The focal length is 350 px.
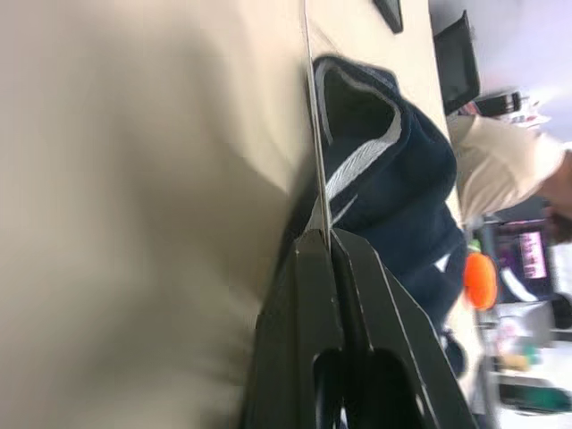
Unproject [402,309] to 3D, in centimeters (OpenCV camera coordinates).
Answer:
(2.1, 1.7, 6.4)

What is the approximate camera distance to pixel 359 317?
61mm

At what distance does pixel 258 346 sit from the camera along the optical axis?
0.206 feet

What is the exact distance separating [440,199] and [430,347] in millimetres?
151

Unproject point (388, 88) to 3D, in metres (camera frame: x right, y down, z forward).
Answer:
(0.046, -0.057, 0.157)

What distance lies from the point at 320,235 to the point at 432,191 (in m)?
0.130

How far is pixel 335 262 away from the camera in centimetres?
7.4

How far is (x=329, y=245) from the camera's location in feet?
0.260

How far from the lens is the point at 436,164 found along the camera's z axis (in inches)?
7.66

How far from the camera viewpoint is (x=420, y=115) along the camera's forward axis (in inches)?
7.95

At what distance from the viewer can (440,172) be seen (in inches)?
7.66

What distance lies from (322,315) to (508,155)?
1031mm

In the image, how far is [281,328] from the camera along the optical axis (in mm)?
61

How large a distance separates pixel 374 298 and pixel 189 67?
9.0cm

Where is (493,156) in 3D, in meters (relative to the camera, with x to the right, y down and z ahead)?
(0.540, -0.153, 0.906)

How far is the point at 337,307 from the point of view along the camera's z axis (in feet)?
0.204
